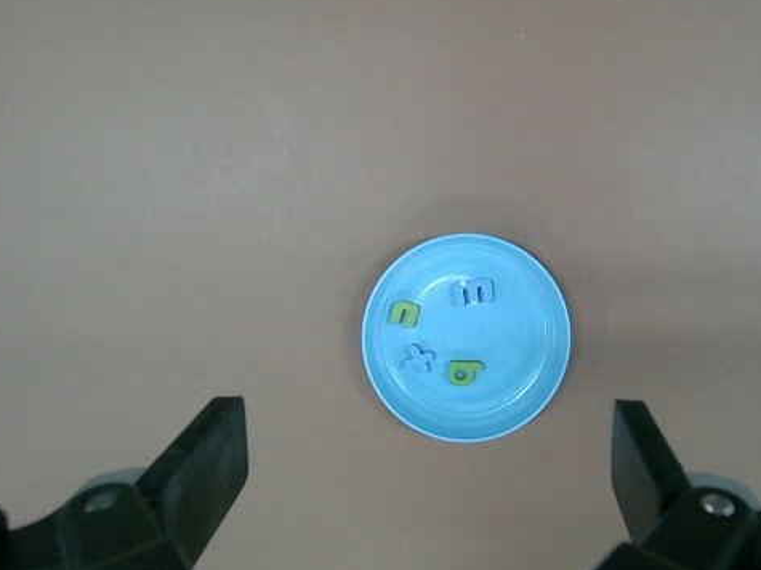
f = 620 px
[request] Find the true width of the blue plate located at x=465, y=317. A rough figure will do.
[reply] 199mm
